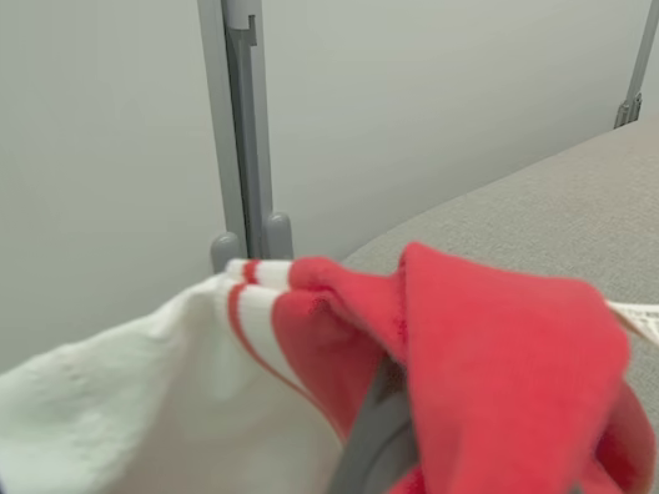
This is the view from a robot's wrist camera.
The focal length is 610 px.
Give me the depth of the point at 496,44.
1019 millimetres.
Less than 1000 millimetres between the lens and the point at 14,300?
Yes.
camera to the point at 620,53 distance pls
1320 millimetres.
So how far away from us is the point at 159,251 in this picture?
777 millimetres.
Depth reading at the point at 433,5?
890 millimetres.
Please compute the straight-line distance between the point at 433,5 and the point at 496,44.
184 millimetres.
